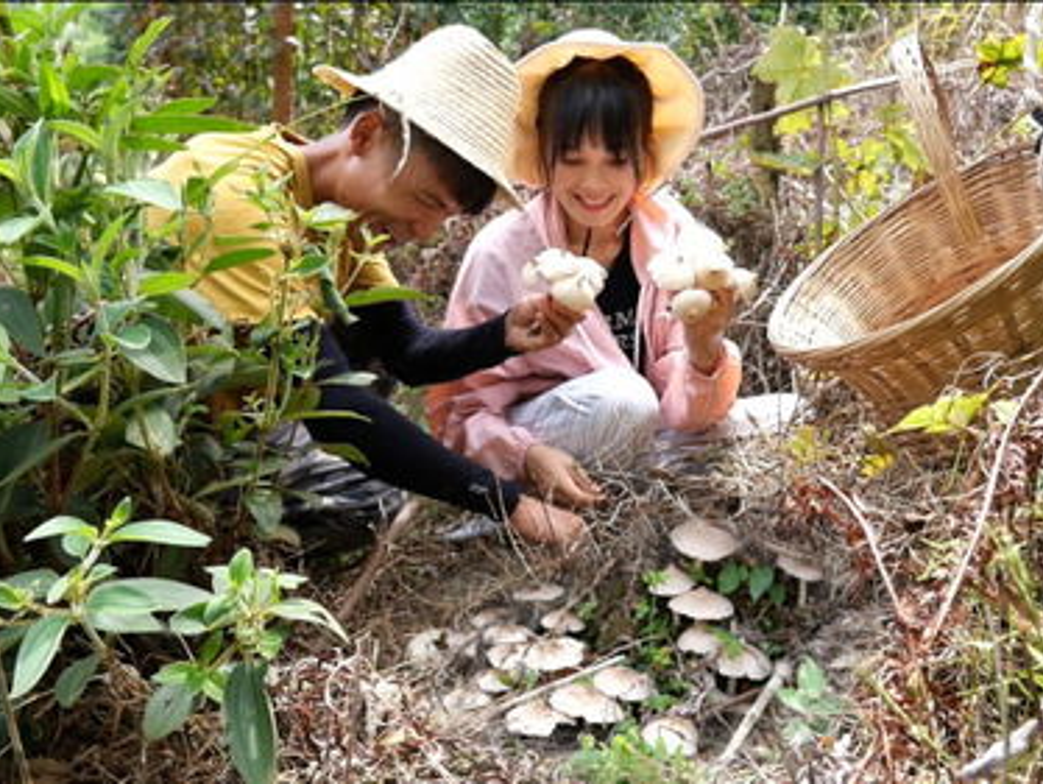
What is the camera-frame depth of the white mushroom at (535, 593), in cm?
202.9
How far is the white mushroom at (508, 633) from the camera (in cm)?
197.3
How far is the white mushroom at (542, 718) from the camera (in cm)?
177.9
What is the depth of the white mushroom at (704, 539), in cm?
202.9
